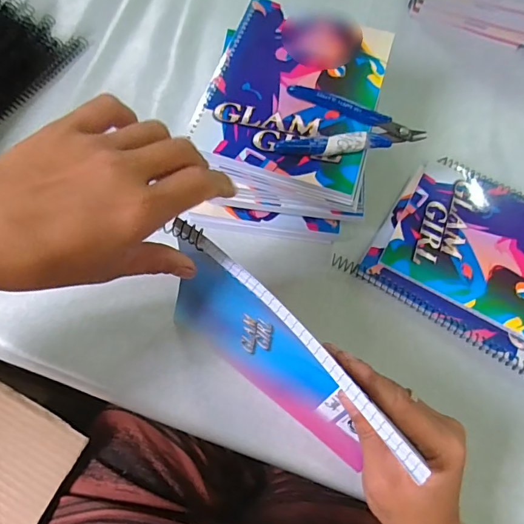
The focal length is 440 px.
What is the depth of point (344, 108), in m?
0.357
